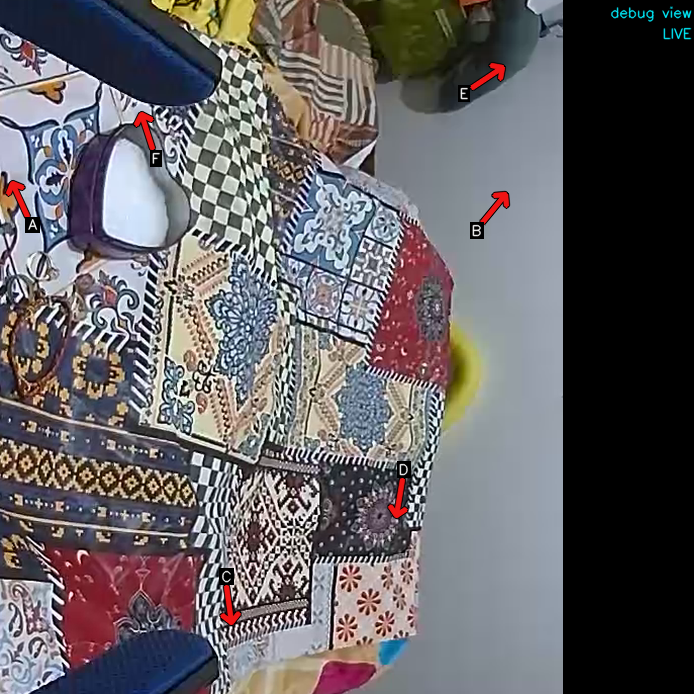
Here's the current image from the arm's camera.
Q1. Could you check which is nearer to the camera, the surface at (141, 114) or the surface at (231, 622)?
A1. the surface at (141, 114)

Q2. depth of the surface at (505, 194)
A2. 1734mm

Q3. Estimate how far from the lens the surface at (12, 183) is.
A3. 378mm

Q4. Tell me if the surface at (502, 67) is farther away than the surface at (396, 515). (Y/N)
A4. Y

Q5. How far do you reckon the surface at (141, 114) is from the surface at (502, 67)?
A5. 1554mm

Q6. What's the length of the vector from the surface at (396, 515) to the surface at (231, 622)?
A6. 366mm

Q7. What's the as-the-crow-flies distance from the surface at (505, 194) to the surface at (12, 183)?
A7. 1632mm

